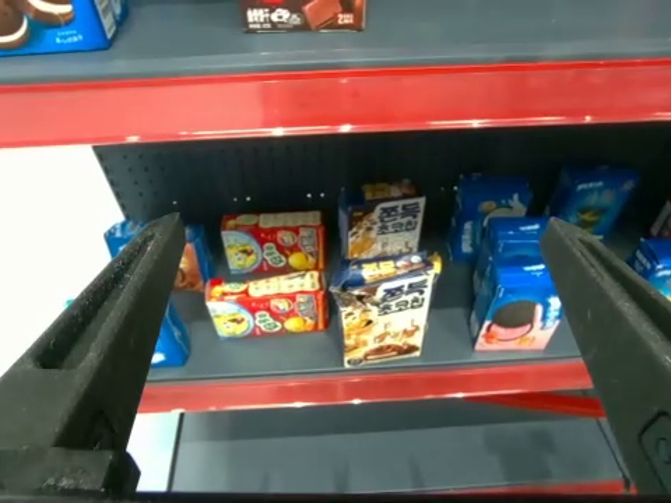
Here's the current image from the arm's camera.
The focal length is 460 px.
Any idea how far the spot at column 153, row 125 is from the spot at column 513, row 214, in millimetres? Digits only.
532
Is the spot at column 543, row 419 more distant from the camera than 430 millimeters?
yep
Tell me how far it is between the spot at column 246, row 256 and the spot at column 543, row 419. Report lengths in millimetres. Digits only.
723
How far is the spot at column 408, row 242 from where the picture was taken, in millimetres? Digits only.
674
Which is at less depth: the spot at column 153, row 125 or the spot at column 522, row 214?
spot at column 153, row 125
